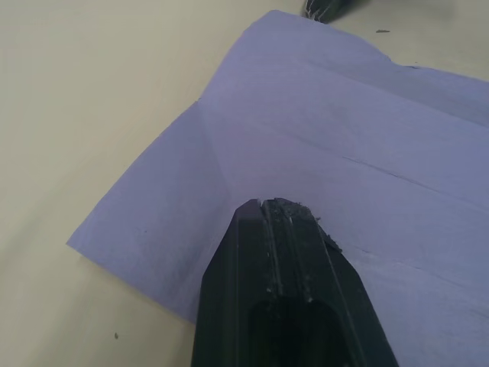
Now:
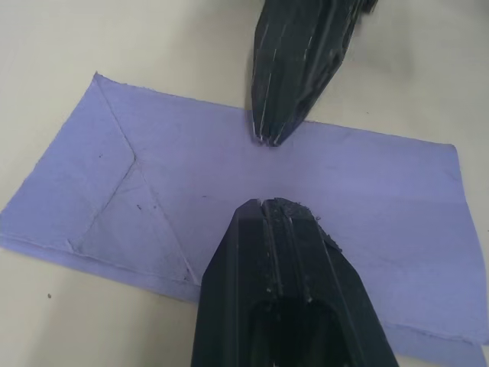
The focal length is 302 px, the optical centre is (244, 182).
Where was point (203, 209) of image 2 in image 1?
hidden
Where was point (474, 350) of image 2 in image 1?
out of view
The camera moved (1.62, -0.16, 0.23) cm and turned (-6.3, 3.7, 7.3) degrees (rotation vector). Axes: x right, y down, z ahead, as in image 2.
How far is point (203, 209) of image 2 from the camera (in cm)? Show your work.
In image 1: hidden, so can't triangulate
Depth by eye ≈ 9.6 cm
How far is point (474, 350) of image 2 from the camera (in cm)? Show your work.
In image 1: out of view, so can't triangulate
Depth by eye ≈ 7.7 cm
